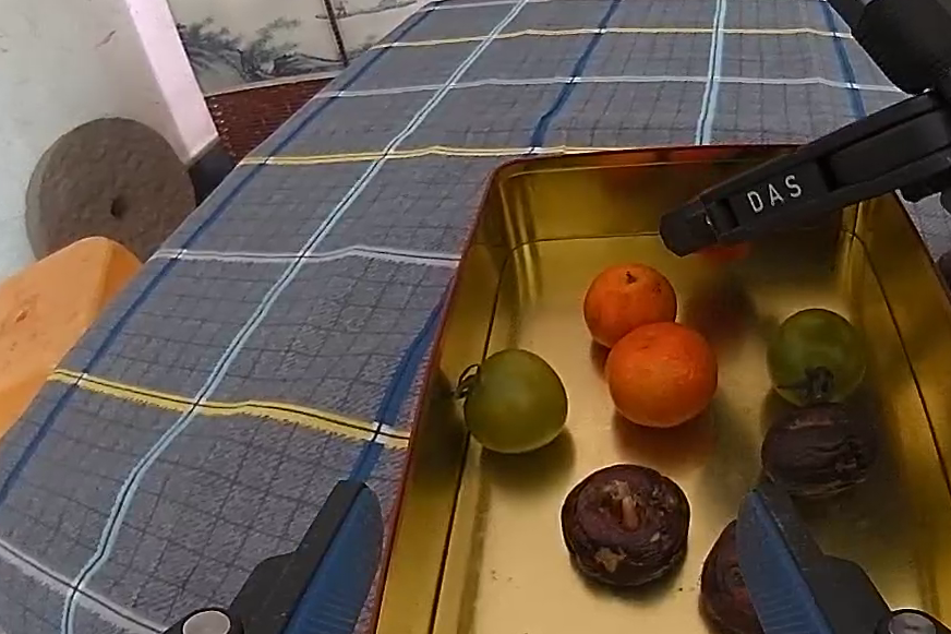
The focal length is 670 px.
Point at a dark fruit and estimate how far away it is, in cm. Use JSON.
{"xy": [628, 515], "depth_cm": 19.1}
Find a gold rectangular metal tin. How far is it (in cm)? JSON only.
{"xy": [489, 629], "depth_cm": 19.5}
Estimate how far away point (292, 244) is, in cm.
37.2
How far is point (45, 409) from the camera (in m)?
0.296
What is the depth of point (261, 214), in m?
0.405
